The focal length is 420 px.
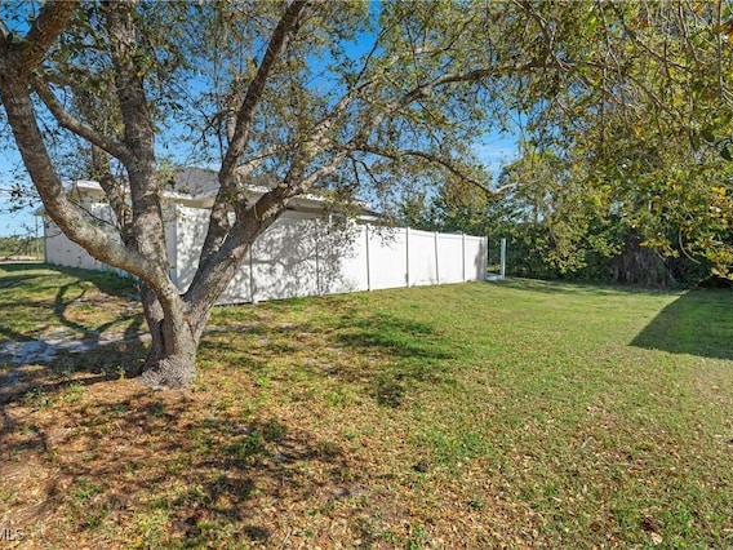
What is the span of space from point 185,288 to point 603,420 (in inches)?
278

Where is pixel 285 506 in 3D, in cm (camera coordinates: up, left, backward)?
(-146, 51, -265)

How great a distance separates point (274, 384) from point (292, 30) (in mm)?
3782

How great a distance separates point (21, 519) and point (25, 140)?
2243 mm

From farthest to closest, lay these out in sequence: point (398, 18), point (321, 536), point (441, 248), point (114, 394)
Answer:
point (441, 248) → point (398, 18) → point (114, 394) → point (321, 536)

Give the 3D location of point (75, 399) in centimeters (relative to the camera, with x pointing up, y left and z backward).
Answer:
(-115, 270, -380)

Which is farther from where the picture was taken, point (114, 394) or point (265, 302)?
point (265, 302)

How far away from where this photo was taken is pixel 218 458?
3068 mm

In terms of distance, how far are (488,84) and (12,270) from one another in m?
17.0

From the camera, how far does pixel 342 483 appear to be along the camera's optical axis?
2966 mm

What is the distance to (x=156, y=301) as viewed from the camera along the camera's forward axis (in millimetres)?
4359

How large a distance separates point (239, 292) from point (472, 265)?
10763 mm

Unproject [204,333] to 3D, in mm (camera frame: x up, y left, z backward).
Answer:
(-911, 2516, -6445)

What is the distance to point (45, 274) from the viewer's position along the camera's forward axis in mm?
12061

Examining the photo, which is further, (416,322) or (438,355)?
(416,322)

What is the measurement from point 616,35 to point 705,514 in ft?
11.1

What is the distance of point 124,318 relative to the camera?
7.08 meters

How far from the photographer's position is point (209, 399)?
13.3 ft

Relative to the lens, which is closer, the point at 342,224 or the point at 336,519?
the point at 336,519

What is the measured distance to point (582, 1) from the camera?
10.2ft

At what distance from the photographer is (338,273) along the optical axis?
10.9m

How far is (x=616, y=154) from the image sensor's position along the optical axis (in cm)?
343

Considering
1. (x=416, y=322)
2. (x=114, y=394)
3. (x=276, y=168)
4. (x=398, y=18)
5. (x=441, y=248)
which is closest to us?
(x=114, y=394)
